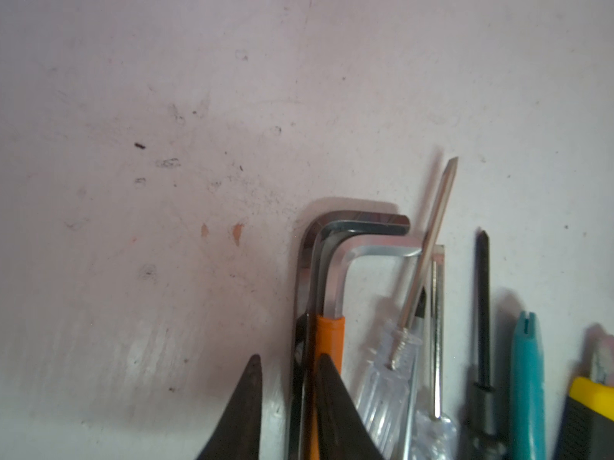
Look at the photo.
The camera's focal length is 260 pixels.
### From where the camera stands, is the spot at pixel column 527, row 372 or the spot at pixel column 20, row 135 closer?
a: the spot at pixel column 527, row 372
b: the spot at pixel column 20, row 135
b

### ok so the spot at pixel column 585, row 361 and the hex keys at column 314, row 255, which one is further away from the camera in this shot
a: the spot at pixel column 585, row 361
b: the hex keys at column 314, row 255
a

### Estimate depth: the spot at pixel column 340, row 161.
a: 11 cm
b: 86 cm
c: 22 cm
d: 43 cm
a

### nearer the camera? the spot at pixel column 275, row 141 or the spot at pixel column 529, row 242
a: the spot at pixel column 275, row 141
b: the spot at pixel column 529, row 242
a

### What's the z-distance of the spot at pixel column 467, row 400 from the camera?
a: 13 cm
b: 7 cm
a

